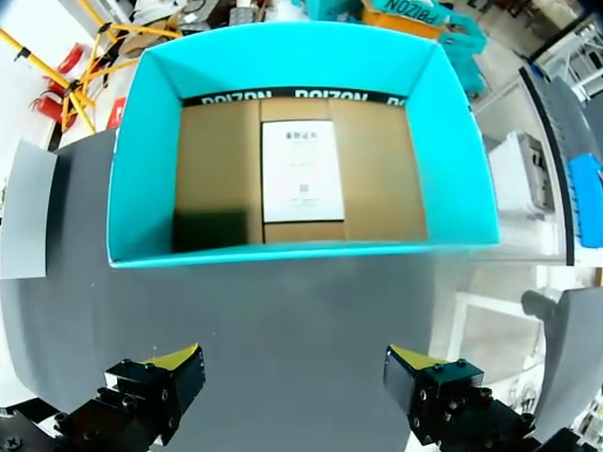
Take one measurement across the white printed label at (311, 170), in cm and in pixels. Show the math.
Actual size ≈ 11.2 cm
Edge pixels: (262, 172), (339, 170)
Size in pixels = √((339 − 262)² + (172 − 170)²) = 77 px
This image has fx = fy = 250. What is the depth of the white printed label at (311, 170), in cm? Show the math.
Distance from the camera = focal length × actual size ÷ size in pixels = 250 × 11.2 ÷ 77 = 36.4 cm
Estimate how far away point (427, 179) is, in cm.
32.1
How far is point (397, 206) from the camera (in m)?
0.343
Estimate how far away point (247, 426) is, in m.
0.350
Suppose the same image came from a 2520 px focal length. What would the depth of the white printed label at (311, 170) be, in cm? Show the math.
Distance from the camera = focal length × actual size ÷ size in pixels = 2520 × 11.2 ÷ 77 = 366.5 cm
